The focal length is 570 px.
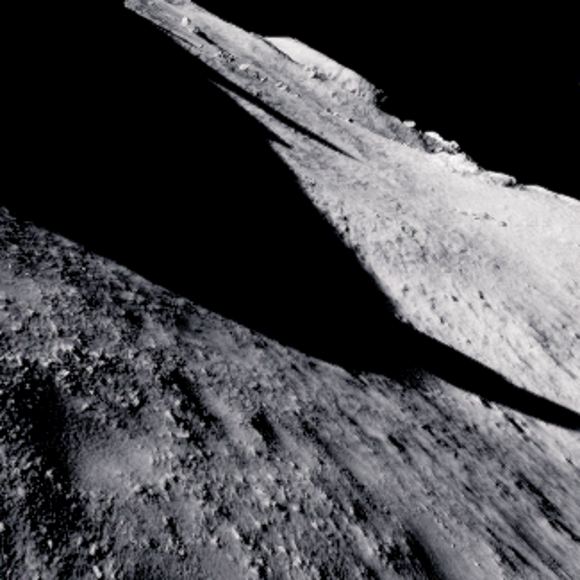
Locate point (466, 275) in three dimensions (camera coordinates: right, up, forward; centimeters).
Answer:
(1143, 113, 4013)

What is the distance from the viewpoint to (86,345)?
16.8 ft

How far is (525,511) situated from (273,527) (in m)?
8.18

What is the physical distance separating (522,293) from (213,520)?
41205mm

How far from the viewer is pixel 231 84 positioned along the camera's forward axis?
222ft

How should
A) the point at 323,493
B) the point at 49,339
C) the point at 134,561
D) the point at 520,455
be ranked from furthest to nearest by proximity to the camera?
the point at 520,455, the point at 323,493, the point at 49,339, the point at 134,561

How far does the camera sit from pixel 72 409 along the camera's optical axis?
394 centimetres

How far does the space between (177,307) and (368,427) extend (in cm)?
366

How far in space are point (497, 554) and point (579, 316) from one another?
128 ft

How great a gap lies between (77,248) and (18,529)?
577 centimetres

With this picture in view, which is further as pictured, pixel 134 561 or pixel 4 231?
pixel 4 231

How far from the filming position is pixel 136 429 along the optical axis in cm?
434

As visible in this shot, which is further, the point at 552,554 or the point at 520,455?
the point at 520,455

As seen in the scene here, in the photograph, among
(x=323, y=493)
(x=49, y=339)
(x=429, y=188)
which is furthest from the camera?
(x=429, y=188)

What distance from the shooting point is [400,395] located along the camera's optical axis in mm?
14942

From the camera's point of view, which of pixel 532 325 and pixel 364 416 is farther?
pixel 532 325

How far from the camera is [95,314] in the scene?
598 centimetres

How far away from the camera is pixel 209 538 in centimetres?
370

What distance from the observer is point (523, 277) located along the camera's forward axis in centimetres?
4705

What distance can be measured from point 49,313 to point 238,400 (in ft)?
7.92

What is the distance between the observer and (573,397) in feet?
93.7

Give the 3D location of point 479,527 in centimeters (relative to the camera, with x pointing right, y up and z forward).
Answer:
(240, -308, 820)

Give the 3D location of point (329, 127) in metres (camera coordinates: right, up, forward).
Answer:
(4.94, 22.38, 77.95)
